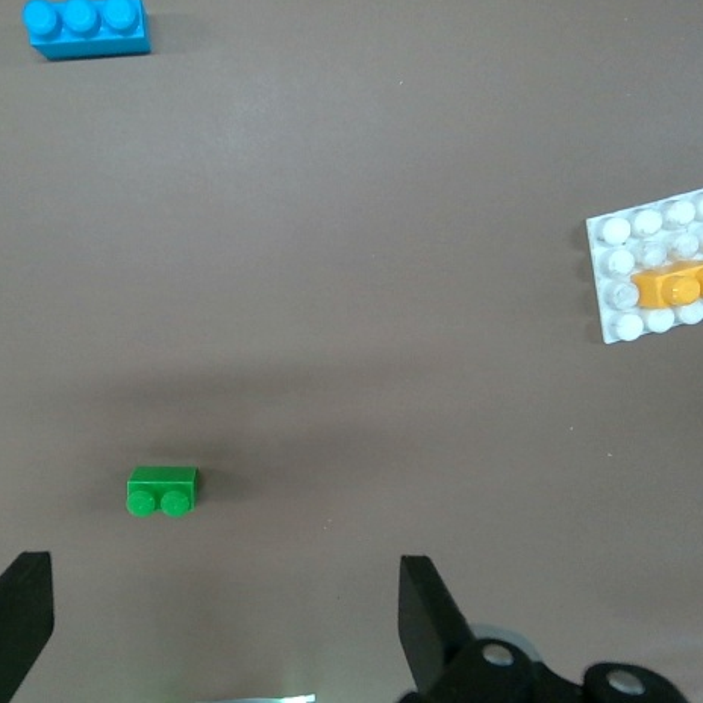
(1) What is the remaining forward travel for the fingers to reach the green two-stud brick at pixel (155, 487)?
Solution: 38.5 centimetres or so.
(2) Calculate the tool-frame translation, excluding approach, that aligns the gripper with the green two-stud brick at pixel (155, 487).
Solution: Go 9.5 centimetres to the left and 10.6 centimetres down.
